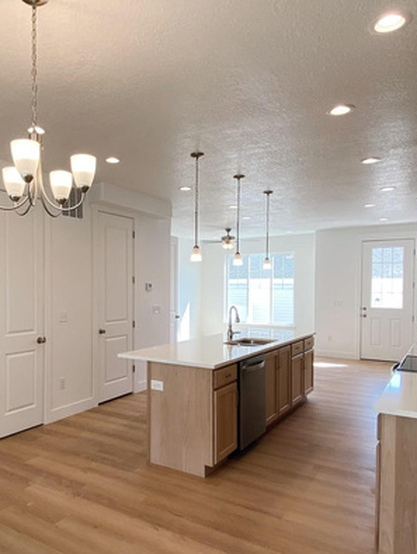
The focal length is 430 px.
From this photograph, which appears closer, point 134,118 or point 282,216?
point 134,118

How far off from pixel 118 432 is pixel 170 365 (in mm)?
1281

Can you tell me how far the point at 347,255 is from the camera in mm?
9369

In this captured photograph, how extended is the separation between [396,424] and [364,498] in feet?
3.87

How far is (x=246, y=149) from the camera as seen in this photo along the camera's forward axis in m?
4.02

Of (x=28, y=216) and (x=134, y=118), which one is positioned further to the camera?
(x=28, y=216)

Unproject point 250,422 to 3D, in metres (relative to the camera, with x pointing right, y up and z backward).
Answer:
(0.35, -1.32, -3.95)

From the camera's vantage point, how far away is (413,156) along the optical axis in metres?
4.52

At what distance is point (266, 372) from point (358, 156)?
7.31 ft

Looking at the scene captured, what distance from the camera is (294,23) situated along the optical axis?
2.18m

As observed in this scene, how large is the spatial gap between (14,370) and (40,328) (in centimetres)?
52

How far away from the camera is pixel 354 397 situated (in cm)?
613

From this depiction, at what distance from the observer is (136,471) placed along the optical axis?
3387 mm

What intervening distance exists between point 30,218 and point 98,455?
2428 mm

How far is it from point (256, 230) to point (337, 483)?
6.66m

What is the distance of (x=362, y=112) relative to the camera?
133 inches

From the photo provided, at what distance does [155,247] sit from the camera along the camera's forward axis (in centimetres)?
626

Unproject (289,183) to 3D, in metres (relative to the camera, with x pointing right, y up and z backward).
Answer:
(0.90, 1.08, -5.36)

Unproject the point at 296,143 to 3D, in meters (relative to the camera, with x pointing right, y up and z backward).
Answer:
(0.72, 1.13, -3.96)

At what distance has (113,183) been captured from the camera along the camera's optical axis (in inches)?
200

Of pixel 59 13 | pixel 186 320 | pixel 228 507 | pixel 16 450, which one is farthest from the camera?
pixel 186 320

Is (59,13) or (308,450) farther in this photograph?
(308,450)

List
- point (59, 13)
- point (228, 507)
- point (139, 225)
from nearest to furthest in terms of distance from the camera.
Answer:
1. point (59, 13)
2. point (228, 507)
3. point (139, 225)
